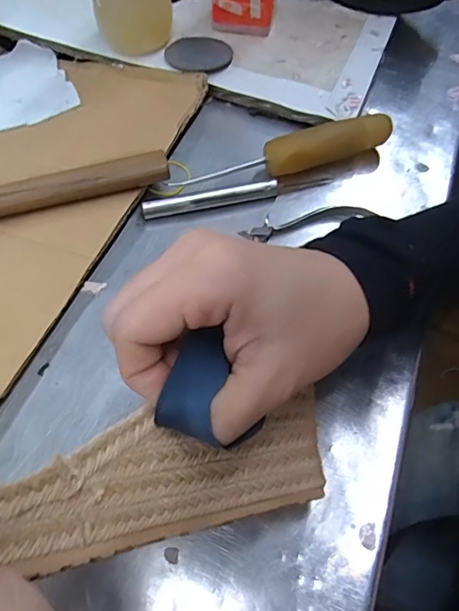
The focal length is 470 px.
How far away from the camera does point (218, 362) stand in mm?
188

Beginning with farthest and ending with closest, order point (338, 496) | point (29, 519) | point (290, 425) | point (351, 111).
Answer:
point (351, 111)
point (338, 496)
point (290, 425)
point (29, 519)

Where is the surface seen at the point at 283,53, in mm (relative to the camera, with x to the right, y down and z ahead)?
(48, -225, 421)

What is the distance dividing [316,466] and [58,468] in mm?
119

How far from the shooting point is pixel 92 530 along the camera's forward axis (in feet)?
0.519

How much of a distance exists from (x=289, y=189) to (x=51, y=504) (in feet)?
0.917

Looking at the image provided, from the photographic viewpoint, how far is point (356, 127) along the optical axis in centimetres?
36.0

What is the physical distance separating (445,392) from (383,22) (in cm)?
100.9

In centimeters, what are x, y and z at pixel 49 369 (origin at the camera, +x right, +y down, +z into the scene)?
(-10.5, 3.8, 27.5)

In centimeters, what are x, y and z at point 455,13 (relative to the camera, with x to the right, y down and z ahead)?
(23.7, -30.7, 49.6)

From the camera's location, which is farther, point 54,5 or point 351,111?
point 54,5

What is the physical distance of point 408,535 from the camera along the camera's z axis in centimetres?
37.7

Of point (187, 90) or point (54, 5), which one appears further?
point (54, 5)

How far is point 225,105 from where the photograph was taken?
0.405 m

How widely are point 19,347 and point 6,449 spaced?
5.6 cm

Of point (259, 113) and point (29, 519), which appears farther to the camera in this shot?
point (259, 113)

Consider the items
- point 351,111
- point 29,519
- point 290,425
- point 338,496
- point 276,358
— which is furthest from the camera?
point 351,111

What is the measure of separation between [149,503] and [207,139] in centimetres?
30.1

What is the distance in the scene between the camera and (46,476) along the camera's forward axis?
0.149 metres

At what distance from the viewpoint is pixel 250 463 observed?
0.204 meters

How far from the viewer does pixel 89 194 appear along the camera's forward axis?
32.2 centimetres

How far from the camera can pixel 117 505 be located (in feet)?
0.559

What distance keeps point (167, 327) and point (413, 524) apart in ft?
1.044
